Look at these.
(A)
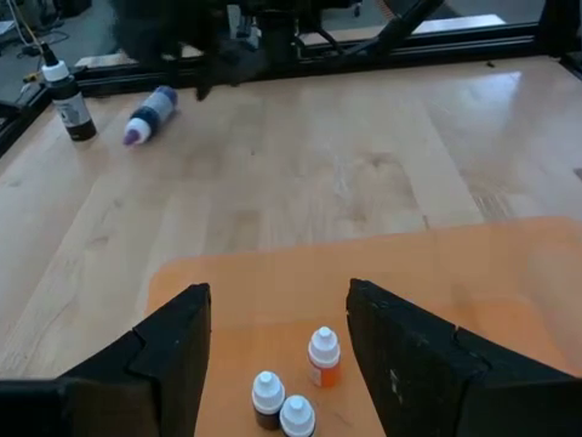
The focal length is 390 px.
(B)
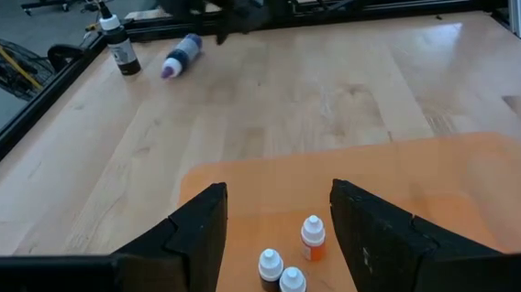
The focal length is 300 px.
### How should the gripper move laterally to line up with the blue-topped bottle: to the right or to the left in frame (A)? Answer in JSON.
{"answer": "left"}

